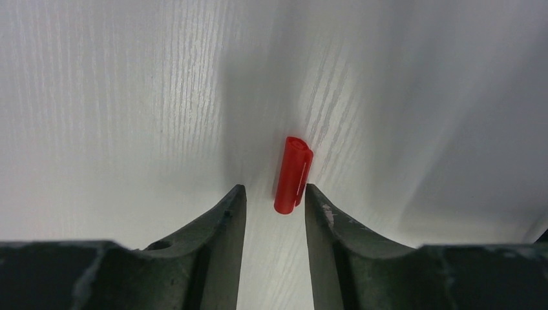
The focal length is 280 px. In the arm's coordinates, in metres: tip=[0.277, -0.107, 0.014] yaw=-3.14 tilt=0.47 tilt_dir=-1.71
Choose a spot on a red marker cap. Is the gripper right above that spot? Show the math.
Red marker cap: pixel (297, 153)
Spot straight below the gripper: (274, 185)
Error right in the picture ≈ 0.011 m
Error up in the picture ≈ 0.022 m
Picture right, in the arm's axes = (cos(yaw), sin(yaw)) = (cos(-3.14), sin(-3.14)) = (-1.000, -0.002)
Picture up, in the arm's axes = (-sin(yaw), cos(yaw)) = (0.002, -1.000)
Move = error right · picture right + error up · picture up = 0.011 · (-1.000, -0.002) + 0.022 · (0.002, -1.000) = (-0.011, -0.022) m
New position = tip + move = (0.277, -0.107) + (-0.011, -0.022) = (0.266, -0.129) m
Length of the move = √((-0.011)² + (-0.022)²) = 0.025 m
Lined up (within 0.02 m)? 0.025 ≥ 0.02, so no
